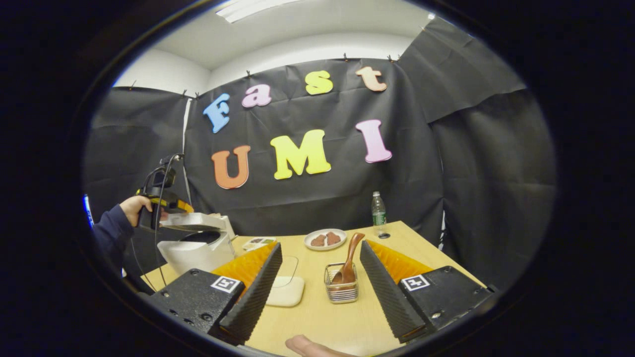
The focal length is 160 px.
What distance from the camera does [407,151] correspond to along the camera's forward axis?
0.90 m

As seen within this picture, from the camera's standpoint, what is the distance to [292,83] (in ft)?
3.31

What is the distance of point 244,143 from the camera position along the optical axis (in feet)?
3.25

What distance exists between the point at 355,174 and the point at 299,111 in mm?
613

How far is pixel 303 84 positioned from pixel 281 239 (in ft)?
4.00

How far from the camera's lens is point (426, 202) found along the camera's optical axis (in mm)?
882

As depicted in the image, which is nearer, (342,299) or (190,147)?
(342,299)

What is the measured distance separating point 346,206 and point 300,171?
371 mm

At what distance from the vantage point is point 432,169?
86.4 centimetres

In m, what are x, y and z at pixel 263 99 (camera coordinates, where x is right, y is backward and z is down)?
(-0.426, -1.008, -0.697)

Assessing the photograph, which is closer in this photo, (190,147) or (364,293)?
(364,293)

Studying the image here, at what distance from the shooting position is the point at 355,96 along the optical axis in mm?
950

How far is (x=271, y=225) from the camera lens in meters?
0.97

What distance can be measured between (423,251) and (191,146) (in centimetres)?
159.6

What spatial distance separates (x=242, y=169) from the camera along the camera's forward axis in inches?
38.62

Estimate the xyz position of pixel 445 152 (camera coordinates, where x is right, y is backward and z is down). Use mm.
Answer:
(804, -778, -203)

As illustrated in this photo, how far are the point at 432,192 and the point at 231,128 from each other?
4.892ft

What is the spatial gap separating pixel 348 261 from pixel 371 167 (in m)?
0.69

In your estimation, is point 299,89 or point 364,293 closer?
point 364,293

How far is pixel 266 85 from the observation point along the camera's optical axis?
1.01 metres

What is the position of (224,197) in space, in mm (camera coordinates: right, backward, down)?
(-651, -952, 130)
